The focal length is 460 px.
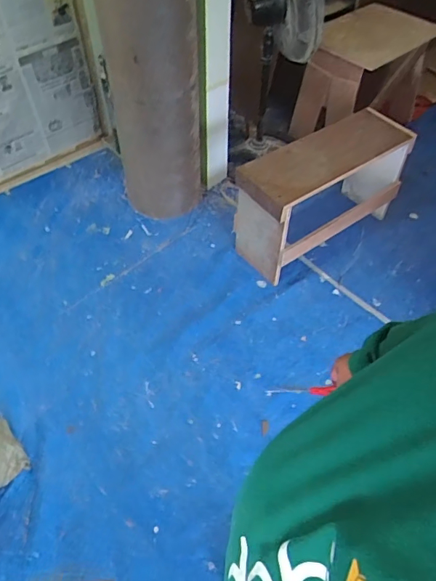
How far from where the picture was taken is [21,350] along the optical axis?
5.230 feet

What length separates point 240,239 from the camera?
72.89 inches

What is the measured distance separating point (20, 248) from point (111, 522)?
3.948 feet

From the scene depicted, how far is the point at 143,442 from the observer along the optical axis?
4.700 feet

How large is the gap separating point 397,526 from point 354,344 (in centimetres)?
145.7

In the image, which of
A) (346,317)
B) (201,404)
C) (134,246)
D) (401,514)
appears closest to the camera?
(401,514)

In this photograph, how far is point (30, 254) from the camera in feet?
6.330

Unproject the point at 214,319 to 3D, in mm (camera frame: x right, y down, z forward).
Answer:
(-15, 110, 1699)

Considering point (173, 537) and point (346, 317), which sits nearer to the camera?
point (173, 537)

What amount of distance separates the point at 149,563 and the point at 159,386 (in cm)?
52.0

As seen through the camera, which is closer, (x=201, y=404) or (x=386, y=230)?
(x=201, y=404)

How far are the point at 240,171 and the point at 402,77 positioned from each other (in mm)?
1105

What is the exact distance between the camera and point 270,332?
1.672 meters

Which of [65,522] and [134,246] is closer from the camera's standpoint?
[65,522]

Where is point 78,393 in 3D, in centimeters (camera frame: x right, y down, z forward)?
(-47.0, 35.0, 154.1)

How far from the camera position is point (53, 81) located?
2.059 meters

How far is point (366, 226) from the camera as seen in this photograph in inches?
75.51

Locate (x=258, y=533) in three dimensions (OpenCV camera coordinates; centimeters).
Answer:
(3.2, 19.1, 36.0)

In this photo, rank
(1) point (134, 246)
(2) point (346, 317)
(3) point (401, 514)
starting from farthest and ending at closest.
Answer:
(1) point (134, 246)
(2) point (346, 317)
(3) point (401, 514)

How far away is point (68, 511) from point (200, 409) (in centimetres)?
48.4

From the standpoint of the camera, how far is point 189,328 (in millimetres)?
1678

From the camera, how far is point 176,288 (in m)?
1.797

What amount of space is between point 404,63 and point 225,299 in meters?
1.305
